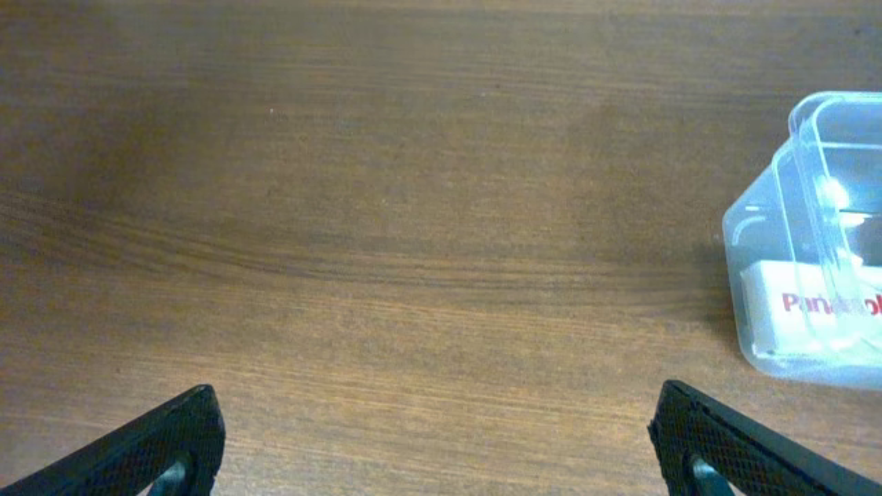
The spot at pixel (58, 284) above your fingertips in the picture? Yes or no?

Yes

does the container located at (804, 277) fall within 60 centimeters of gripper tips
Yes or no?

Yes

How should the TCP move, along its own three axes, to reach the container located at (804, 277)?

20.9 centimeters right, 5.4 centimeters down, 15.1 centimeters forward

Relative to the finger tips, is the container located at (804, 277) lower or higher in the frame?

Higher

